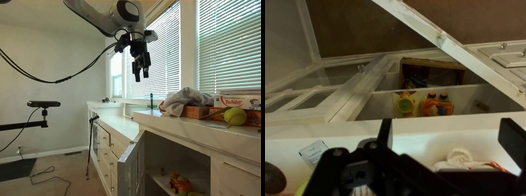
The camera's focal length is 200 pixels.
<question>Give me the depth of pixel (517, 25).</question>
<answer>Around 1143mm</answer>
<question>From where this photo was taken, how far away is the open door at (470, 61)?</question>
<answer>Around 404mm</answer>
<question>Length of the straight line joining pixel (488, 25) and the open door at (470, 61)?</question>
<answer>Around 938mm</answer>
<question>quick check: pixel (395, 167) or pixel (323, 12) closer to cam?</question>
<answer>Pixel (395, 167)</answer>
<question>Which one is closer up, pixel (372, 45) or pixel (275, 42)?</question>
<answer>Pixel (275, 42)</answer>
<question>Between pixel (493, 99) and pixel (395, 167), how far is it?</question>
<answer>Around 666mm</answer>
